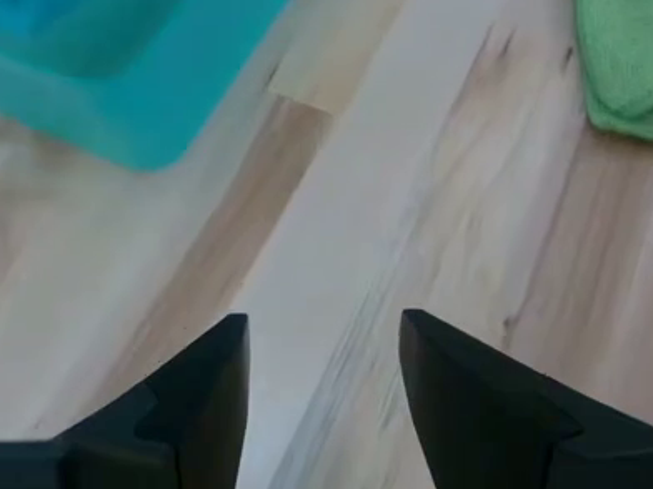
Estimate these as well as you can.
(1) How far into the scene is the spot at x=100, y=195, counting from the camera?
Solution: 22.0 centimetres
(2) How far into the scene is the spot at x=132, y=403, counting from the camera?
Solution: 6.6 centimetres
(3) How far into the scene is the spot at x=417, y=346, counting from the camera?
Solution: 9.6 centimetres
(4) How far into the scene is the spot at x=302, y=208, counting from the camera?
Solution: 21.7 centimetres
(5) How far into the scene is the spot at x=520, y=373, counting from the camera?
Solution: 7.9 centimetres
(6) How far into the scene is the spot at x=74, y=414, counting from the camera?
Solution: 18.2 centimetres
